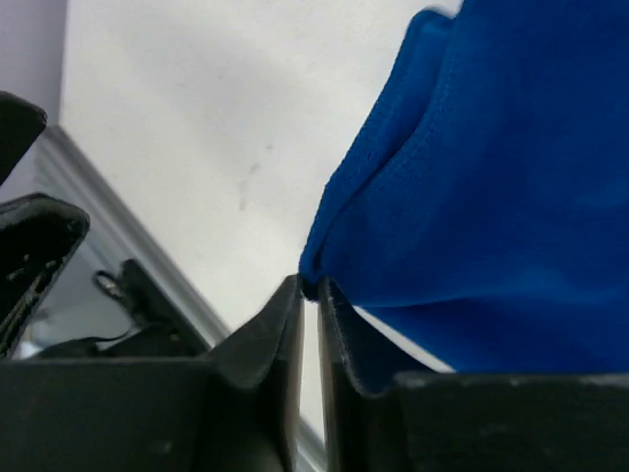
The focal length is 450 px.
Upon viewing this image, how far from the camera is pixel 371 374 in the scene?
7.2 centimetres

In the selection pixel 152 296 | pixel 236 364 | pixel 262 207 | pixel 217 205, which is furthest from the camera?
pixel 152 296

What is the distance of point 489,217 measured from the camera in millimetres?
194

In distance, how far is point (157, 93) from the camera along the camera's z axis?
353 millimetres

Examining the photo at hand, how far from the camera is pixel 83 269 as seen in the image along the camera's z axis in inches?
21.56

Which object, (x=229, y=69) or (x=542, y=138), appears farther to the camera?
(x=229, y=69)

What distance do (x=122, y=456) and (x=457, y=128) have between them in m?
0.175

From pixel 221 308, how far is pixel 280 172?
0.506 ft

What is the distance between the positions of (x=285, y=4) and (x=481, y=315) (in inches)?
7.76

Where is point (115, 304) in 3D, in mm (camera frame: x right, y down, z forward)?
(-226, 77, 510)

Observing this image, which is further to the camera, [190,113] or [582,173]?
[190,113]

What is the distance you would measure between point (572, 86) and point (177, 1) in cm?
26.0

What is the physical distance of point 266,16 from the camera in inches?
10.34

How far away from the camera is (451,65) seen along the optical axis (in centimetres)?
17.4

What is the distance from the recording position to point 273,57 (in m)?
0.269

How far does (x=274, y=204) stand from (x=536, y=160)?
173 millimetres

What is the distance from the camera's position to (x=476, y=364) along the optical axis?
0.717ft

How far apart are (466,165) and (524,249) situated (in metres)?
0.045

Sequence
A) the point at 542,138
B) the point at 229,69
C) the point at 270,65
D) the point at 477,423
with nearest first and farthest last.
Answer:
the point at 477,423
the point at 542,138
the point at 270,65
the point at 229,69

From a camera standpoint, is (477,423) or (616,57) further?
(616,57)

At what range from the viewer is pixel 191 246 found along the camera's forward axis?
392 millimetres

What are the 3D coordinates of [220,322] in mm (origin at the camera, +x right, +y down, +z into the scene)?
(-84, 77, 402)

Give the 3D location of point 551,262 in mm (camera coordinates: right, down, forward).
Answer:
(100, 11, 190)
